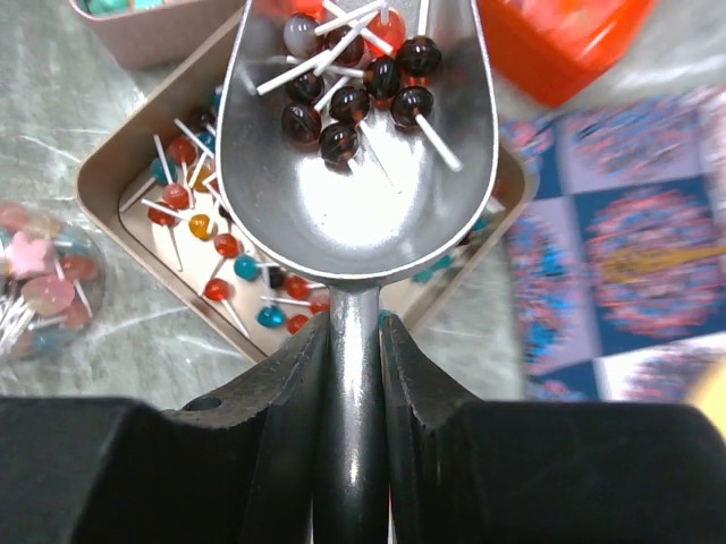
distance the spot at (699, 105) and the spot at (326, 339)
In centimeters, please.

Around 36 centimetres

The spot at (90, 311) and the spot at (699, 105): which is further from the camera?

The spot at (699, 105)

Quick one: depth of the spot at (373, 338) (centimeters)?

Around 13 centimetres

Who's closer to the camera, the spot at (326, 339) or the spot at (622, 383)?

The spot at (326, 339)

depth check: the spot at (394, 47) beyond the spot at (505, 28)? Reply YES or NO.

NO

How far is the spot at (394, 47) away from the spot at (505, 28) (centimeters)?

Around 15 centimetres

